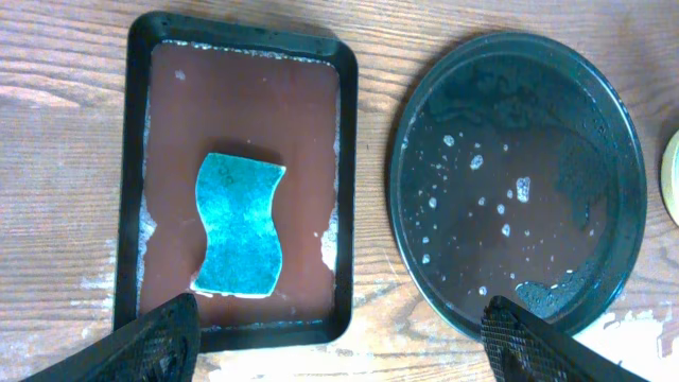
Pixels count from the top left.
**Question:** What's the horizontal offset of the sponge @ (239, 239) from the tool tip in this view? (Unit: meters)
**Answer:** It's 0.086 meters left.

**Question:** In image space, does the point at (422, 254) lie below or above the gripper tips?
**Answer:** In the image, the point at (422, 254) is above the gripper tips.

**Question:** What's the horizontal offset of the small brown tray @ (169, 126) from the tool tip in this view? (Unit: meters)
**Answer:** It's 0.150 meters left.

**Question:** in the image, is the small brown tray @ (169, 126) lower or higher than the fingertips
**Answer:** The small brown tray @ (169, 126) is higher in the image.

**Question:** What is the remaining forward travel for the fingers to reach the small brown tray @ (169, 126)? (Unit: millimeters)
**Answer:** The small brown tray @ (169, 126): 222 millimeters.

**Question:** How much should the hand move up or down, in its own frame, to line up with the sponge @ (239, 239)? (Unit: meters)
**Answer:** Go 0.092 meters down.

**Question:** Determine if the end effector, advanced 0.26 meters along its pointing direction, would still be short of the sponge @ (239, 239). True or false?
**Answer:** false

